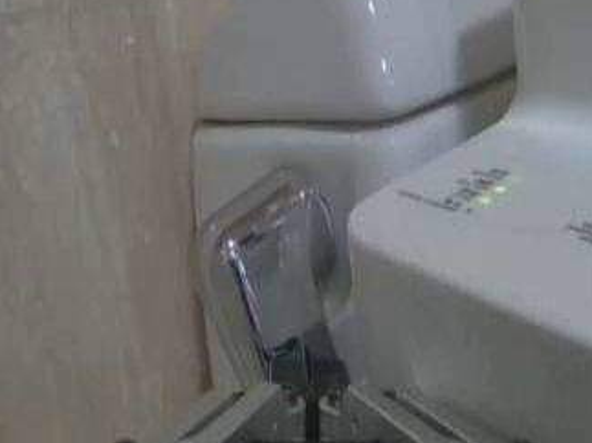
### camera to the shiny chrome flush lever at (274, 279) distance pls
27.0 cm.

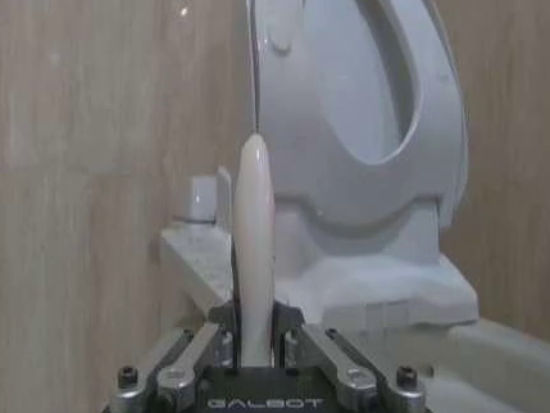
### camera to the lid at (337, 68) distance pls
67.6 cm.

